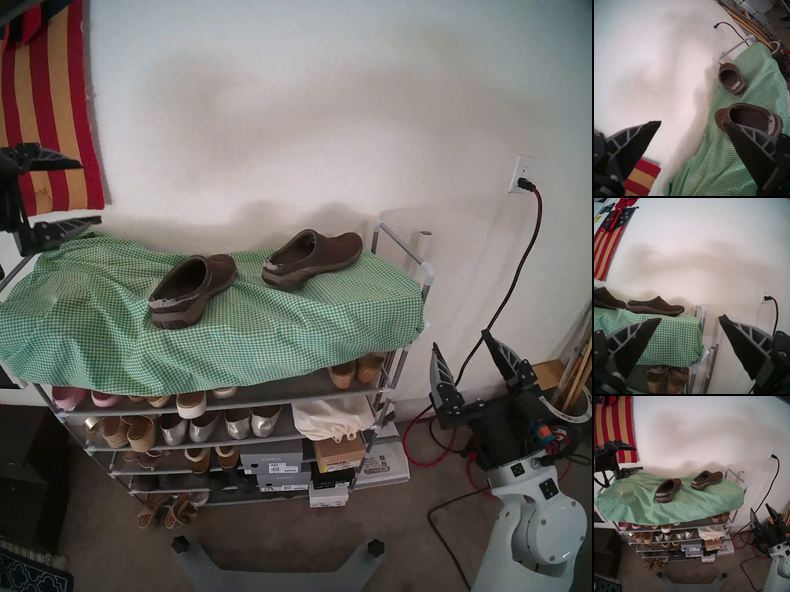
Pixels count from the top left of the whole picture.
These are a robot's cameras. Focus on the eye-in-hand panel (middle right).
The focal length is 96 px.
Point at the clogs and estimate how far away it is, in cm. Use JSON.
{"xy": [655, 306], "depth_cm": 39.7}
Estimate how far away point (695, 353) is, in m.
0.252
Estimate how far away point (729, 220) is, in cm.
67.8
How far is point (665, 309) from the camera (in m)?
0.412
